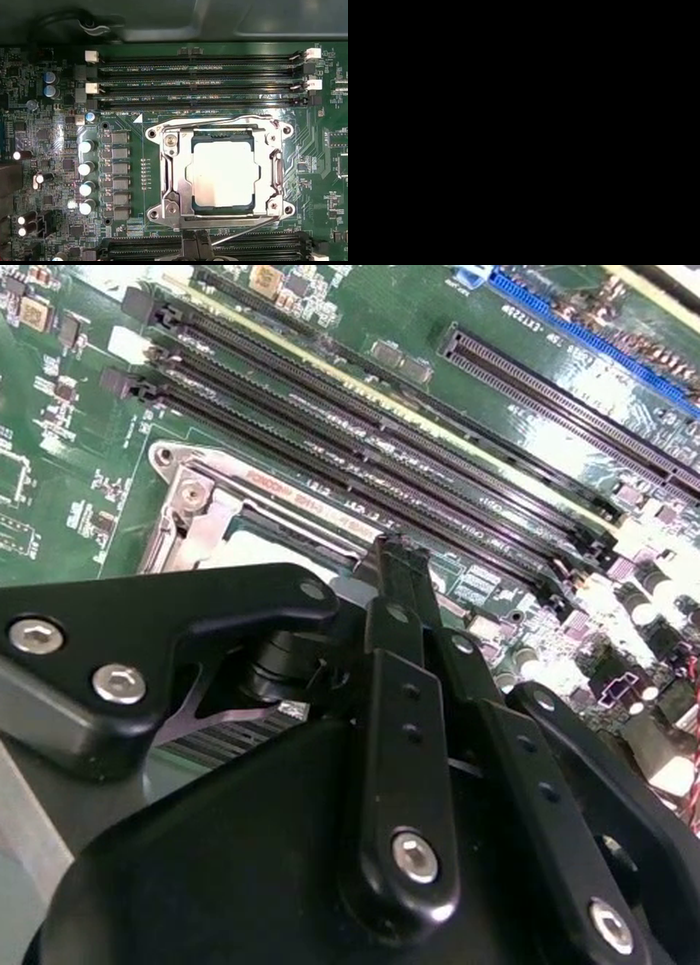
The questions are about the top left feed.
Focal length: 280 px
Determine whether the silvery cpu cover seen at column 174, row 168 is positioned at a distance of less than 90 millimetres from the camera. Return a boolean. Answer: false
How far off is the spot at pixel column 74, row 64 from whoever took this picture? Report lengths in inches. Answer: 7.5
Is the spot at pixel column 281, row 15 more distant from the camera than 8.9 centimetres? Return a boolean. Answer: true
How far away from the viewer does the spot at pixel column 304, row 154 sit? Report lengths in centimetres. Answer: 19.2
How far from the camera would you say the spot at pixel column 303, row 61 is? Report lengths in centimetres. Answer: 18.2
